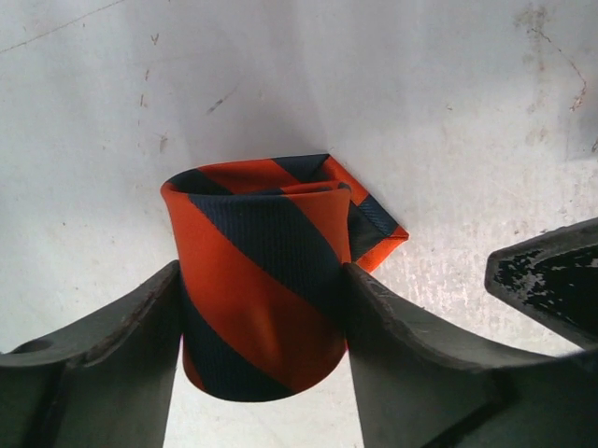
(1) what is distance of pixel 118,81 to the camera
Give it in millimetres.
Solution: 174 millimetres
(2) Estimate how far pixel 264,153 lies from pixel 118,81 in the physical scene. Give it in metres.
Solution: 0.074 metres
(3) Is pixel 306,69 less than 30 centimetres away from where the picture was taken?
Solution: yes
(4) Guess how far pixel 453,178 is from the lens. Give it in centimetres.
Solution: 16.9 centimetres
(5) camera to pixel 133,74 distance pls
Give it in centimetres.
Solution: 17.2 centimetres
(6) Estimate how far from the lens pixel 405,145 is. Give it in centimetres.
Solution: 16.7 centimetres
